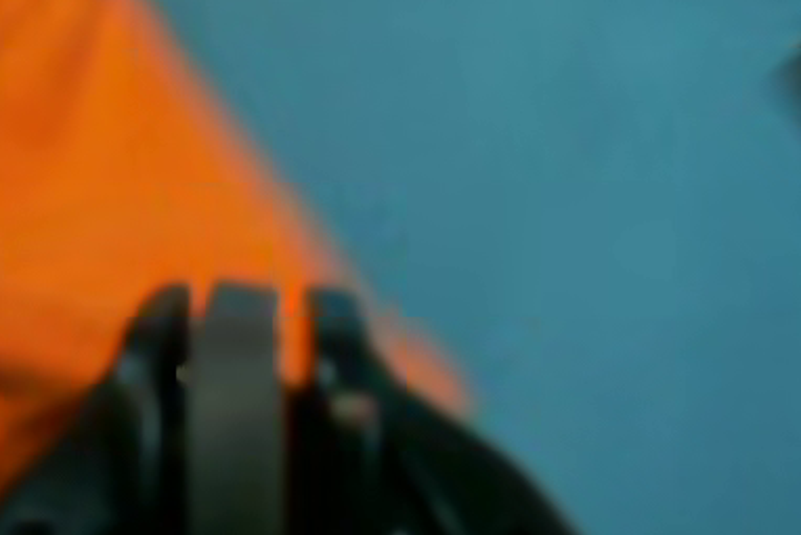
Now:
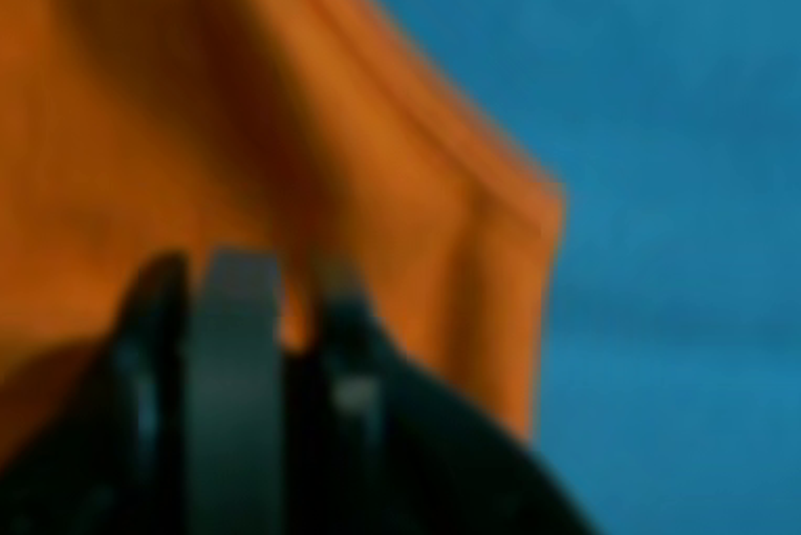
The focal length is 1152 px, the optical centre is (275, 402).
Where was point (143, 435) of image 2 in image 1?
on the gripper
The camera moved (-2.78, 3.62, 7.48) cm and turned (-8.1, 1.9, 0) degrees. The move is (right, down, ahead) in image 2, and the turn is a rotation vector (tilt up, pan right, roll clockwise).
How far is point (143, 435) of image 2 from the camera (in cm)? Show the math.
Same point in image 1: it moves with the camera, so can't triangulate
Depth by eye ≈ 9.4 cm
